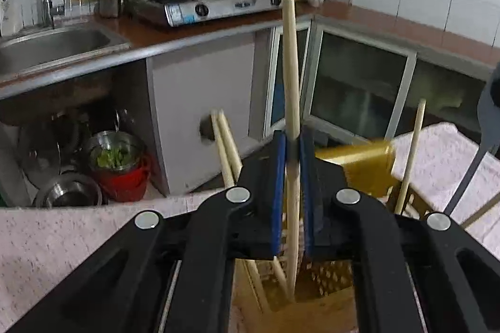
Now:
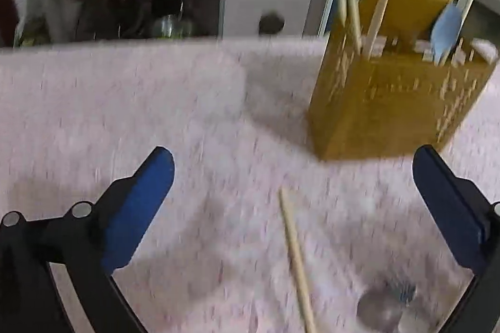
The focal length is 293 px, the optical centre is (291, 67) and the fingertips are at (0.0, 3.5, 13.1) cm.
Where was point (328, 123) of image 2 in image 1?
[261, 323]
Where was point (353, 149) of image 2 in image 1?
out of view
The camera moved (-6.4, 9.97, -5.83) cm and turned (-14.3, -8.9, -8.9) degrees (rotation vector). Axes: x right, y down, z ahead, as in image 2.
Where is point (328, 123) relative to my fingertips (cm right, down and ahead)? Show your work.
In image 1: (261, 323)
Lens distortion: too large to triangulate
Estimated depth ~ 25.8 cm
Right of the camera = (x - centre x) * depth / focal length = (328 - 291) * 25.8 / 293 = 3.3 cm
Down from the camera = (y - centre y) * depth / focal length = (123 - 67) * 25.8 / 293 = 4.9 cm
From the fingertips = (right, down, depth) - fingertips = (3.3, 4.9, 25.8) - (0.0, 3.5, 13.1) = (3.3, 1.4, 12.7) cm
If I closed now, would that point be between the fingertips? no
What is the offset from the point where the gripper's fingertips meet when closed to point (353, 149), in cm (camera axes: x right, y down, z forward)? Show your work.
In image 1: out of view, so can't triangulate
Estimated depth ~ 26.8 cm
Right of the camera ~ 5.9 cm
Down from the camera ~ 7.8 cm
From the fingertips = (right, down, depth) - fingertips = (5.9, 7.8, 26.8) - (0.0, 3.5, 13.1) = (5.9, 4.3, 13.7) cm
If I closed now, would that point be between the fingertips? no
